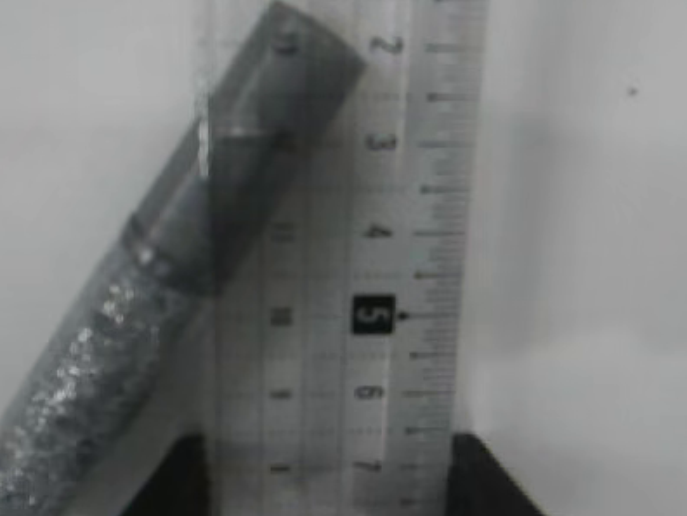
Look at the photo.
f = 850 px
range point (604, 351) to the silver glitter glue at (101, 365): 6.5 cm
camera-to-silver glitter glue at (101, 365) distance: 10.1 cm
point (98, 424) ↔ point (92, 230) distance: 2.4 cm
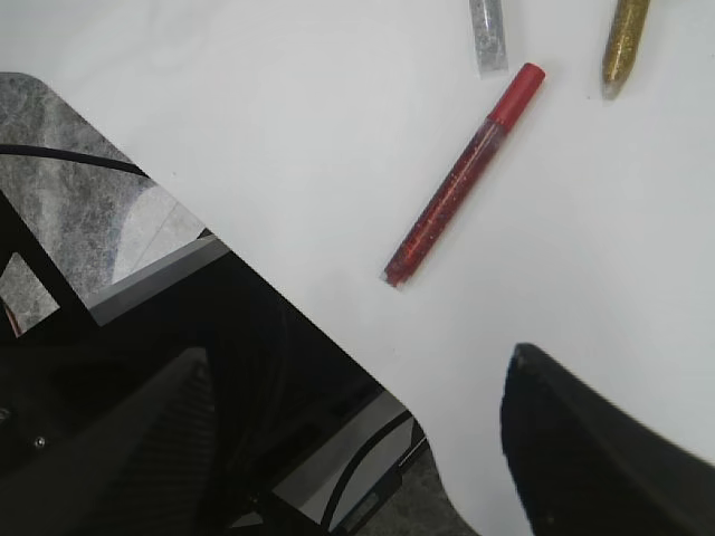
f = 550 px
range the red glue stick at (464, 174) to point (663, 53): 10.9 cm
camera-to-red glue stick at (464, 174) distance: 27.8 cm
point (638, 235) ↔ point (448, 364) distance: 11.4 cm
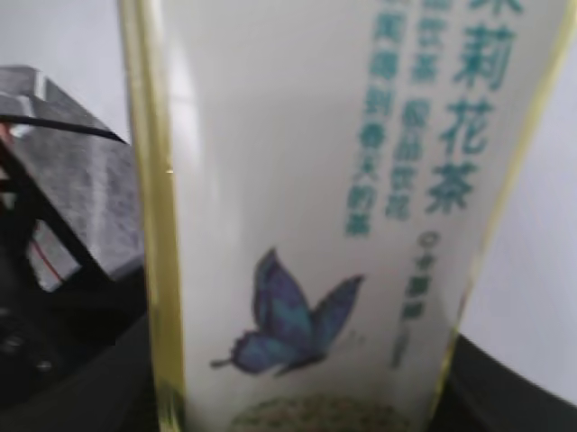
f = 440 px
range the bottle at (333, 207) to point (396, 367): 3.0 cm
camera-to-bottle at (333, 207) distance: 5.5 cm
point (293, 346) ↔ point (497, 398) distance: 3.2 cm
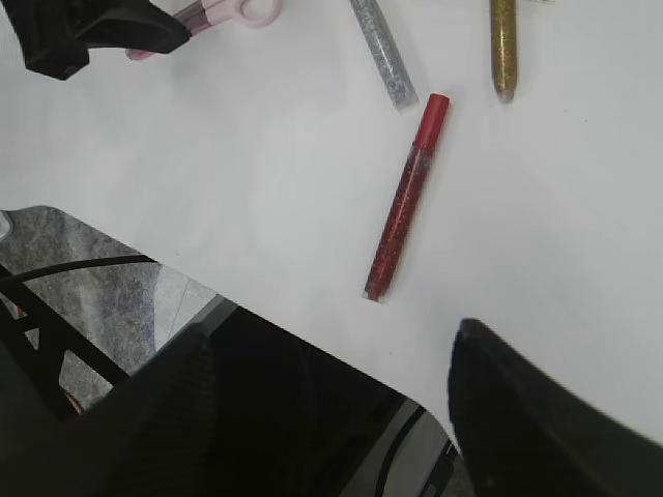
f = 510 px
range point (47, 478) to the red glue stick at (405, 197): 26.0 cm
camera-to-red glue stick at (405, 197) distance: 30.6 cm
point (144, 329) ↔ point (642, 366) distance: 117.4 cm
